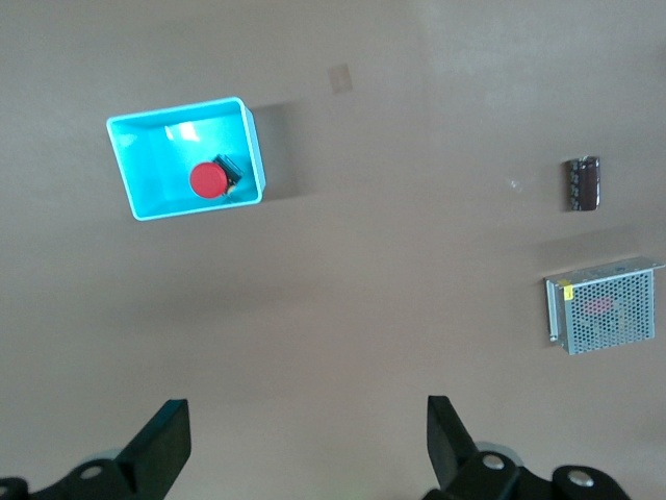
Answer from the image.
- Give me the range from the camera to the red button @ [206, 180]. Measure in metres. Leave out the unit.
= 0.417
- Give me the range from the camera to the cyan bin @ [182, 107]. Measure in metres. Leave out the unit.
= 0.405
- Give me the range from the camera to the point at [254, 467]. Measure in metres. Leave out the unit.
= 0.619
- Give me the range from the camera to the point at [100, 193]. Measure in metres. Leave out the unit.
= 0.499
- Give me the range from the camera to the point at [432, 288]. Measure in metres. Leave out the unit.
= 0.533
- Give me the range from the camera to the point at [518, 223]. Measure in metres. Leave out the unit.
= 0.508
